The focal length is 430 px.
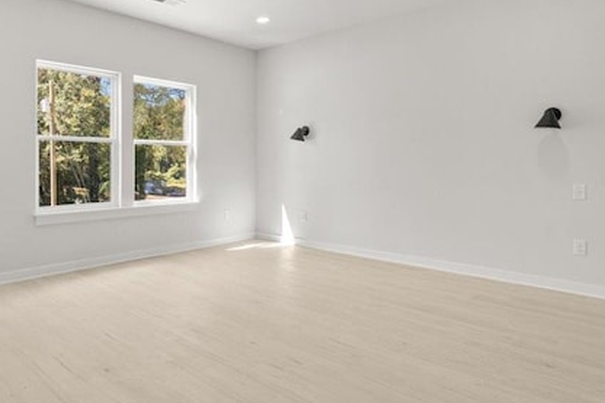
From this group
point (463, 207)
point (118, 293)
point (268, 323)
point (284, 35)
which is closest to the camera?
point (268, 323)

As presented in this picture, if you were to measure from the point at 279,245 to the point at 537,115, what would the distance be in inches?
134

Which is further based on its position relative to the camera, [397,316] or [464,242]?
[464,242]

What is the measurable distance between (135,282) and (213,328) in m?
1.40

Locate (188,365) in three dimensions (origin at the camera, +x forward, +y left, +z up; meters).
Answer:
(2.48, 0.66, -0.93)

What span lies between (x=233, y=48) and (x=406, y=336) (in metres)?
4.61

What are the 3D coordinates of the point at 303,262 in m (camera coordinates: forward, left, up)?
(5.05, 0.02, -0.69)

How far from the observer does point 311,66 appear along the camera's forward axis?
572 centimetres

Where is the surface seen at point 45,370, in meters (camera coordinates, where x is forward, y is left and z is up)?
(2.34, 1.43, -0.93)

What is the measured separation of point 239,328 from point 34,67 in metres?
3.25

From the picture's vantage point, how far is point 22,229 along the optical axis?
4.01 meters

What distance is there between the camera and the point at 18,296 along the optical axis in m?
3.56

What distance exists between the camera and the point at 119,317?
3.16 meters

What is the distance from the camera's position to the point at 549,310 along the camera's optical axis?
365cm

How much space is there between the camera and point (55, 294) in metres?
3.64

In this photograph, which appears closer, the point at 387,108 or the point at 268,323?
the point at 268,323

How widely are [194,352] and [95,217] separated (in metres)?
2.62

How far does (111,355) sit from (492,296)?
311 cm

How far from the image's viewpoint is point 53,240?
14.0 ft

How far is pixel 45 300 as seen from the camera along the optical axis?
3.48 m

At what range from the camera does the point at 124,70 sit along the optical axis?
4714mm

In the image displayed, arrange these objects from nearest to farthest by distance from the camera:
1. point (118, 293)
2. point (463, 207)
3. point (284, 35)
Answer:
point (118, 293), point (463, 207), point (284, 35)

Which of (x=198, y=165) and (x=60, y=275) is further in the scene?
(x=198, y=165)
